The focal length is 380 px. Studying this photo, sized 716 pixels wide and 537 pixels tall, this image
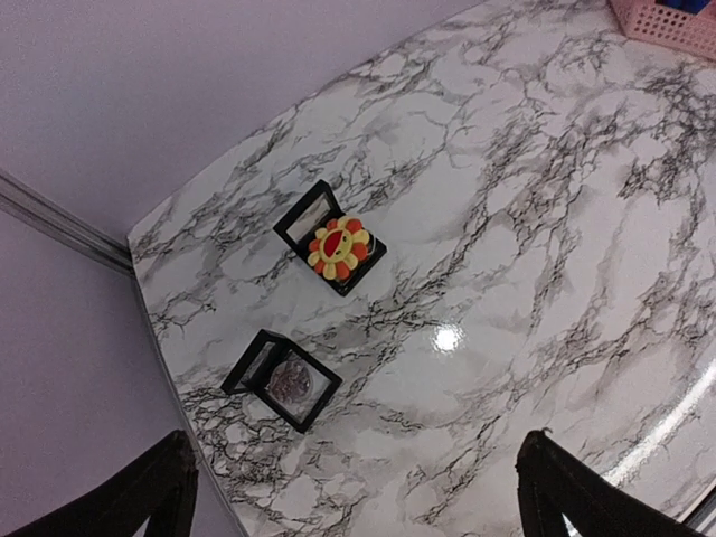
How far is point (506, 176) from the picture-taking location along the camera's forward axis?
404mm

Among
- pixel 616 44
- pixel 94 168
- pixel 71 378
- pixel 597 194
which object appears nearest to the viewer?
pixel 71 378

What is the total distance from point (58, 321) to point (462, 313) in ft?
1.436

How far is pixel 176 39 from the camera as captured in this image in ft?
1.125

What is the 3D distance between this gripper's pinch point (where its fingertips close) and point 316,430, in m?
0.291

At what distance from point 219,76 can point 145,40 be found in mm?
111

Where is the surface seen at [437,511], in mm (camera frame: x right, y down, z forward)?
(79, 236, 303)

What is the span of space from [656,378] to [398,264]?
0.303 metres

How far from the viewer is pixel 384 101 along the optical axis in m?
0.480

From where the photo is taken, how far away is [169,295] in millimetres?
453

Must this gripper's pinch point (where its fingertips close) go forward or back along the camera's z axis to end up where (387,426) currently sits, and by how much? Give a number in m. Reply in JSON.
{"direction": "forward", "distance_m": 0.251}

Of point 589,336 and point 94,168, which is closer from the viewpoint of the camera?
point 589,336

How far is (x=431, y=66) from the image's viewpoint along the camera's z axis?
1.597ft

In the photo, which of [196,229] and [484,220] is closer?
[484,220]

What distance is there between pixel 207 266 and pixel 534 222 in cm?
38.8

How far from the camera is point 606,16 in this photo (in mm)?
461

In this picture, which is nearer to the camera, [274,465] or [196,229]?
[274,465]

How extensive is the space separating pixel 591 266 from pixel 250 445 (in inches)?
16.02

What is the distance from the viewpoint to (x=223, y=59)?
39.9 centimetres

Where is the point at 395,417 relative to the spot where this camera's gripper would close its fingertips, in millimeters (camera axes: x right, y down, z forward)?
(38, 96, 252)

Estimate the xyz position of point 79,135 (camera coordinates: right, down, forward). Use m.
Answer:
(-0.327, -0.151, 0.355)

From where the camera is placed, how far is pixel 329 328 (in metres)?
0.391

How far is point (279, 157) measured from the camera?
48.7 centimetres

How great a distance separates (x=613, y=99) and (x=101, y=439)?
0.732 m

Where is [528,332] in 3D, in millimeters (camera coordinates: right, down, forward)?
(169, 68, 342)

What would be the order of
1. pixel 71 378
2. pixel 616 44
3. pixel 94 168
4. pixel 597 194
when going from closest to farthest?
pixel 71 378 → pixel 597 194 → pixel 94 168 → pixel 616 44

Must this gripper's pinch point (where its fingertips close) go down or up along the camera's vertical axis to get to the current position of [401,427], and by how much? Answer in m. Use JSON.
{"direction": "down", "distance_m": 0.105}
